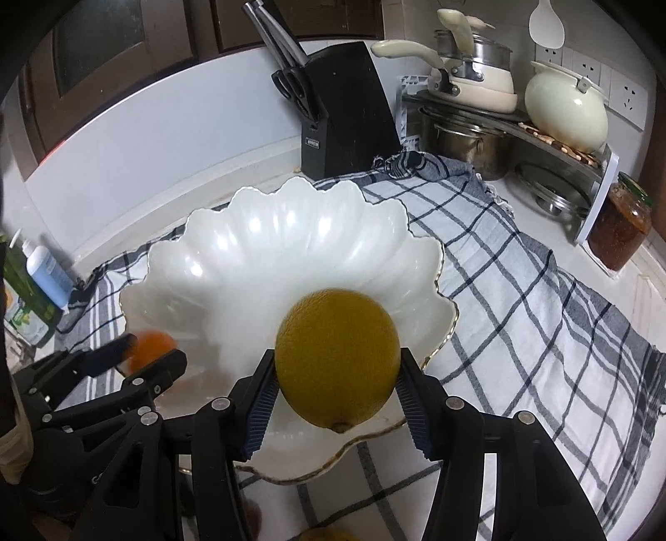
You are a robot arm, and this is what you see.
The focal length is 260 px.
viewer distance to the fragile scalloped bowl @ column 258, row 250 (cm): 27.7
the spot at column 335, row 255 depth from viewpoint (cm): 26.5
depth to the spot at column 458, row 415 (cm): 6.4
